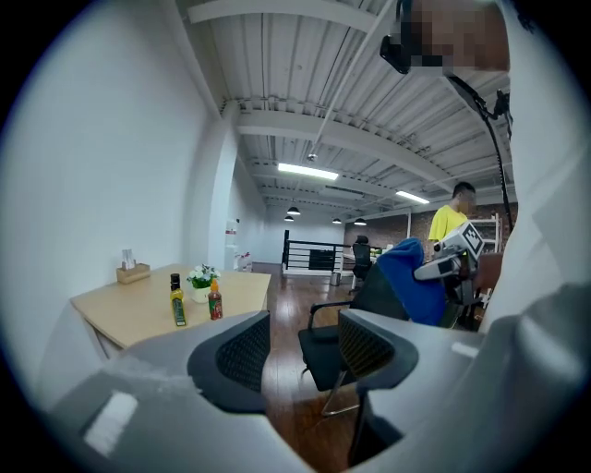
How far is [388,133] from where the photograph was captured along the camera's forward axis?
175.1 centimetres

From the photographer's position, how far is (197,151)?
1233 millimetres

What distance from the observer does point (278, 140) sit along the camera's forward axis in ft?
7.857

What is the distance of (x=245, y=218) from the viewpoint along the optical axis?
361.7 centimetres

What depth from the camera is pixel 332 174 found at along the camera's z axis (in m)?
2.477

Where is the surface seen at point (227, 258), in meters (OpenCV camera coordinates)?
(-1.165, 0.316, 2.121)

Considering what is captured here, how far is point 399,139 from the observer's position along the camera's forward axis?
1.788m

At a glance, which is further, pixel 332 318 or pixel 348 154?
pixel 348 154

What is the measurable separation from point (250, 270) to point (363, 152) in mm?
3583

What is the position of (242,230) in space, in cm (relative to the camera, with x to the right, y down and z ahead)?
(-147.5, -22.0, 347.9)

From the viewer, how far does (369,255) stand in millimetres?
2730

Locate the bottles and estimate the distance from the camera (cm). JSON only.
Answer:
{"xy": [176, 300], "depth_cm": 35.7}

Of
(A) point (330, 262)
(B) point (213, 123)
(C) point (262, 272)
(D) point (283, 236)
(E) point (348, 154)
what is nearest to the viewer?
(B) point (213, 123)

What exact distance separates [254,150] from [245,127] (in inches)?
46.78

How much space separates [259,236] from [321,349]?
4.442 metres

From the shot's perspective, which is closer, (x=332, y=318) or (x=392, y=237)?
(x=332, y=318)

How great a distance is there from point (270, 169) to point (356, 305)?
364.1 cm

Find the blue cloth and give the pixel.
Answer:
[411,282]

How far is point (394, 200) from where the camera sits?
4357 mm
